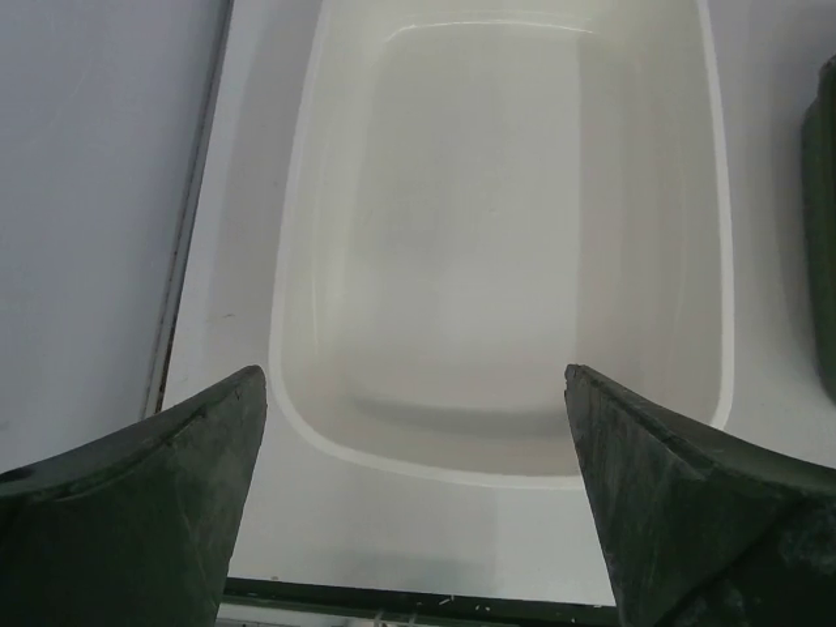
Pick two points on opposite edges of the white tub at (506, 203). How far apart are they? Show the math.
True size ~ 32.7 cm
Edges: (280, 243), (729, 243)
Size in pixels = 729 - 280 = 449 px
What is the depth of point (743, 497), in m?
0.068
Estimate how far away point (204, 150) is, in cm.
51.2
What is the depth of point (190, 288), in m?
0.474
